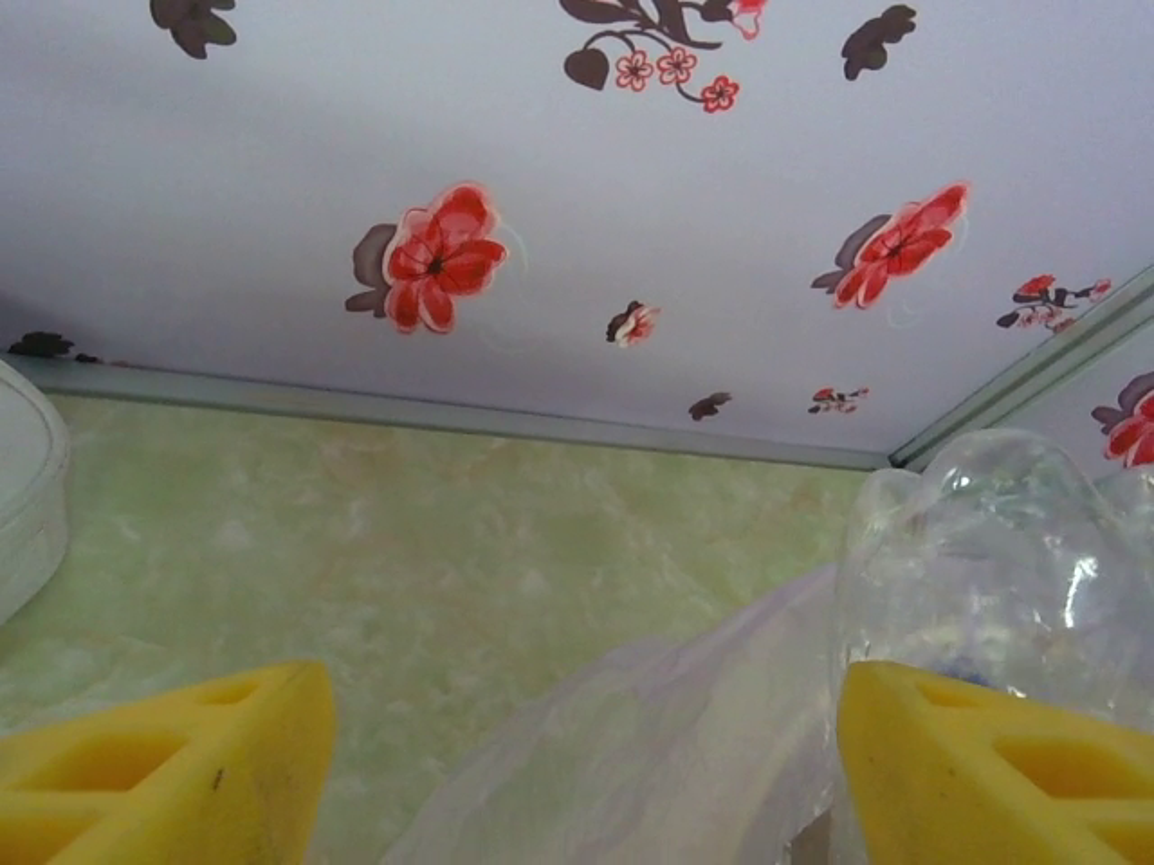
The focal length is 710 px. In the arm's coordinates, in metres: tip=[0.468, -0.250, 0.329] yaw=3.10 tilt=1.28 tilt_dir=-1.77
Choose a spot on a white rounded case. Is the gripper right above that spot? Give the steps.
White rounded case: at (22, 487)
Where the gripper would land: below the picture
Error right in the picture ≈ -0.136 m
Error up in the picture ≈ 0.122 m
Picture right, in the arm's axes = (cos(yaw), sin(yaw)) = (cos(3.10), sin(3.10)) = (-0.999, 0.042)
Picture up, in the arm's axes = (-sin(yaw), cos(yaw)) = (-0.042, -0.999)
Move = error right * picture right + error up * picture up = -0.136 * (-0.999, 0.042) + 0.122 * (-0.042, -0.999) = (0.131, -0.128) m
Goal = tip + move = (0.468, -0.250) + (0.131, -0.128) = (0.599, -0.378) m
Distance to move = sqrt(0.131^2 + (-0.128)^2) = 0.183 m
Lined up (within 0.02 m)? 0.183 >= 0.02, so no
